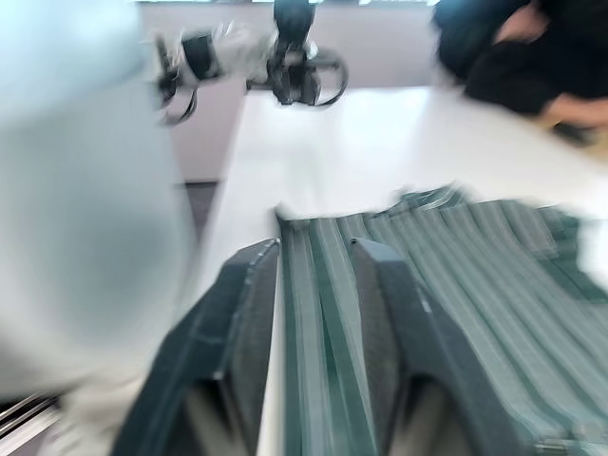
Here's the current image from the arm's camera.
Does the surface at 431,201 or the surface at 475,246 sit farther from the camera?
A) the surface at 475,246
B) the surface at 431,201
B)
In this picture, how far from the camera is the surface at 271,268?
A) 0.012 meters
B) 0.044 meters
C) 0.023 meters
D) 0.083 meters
D)
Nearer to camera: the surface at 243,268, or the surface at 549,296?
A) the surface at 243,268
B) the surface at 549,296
A)
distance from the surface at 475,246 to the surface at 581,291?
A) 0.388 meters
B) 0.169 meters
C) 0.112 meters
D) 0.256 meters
C)
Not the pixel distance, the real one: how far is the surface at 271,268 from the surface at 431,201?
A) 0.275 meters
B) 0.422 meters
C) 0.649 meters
B)
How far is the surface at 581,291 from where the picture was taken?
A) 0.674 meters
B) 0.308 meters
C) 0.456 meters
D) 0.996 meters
B)
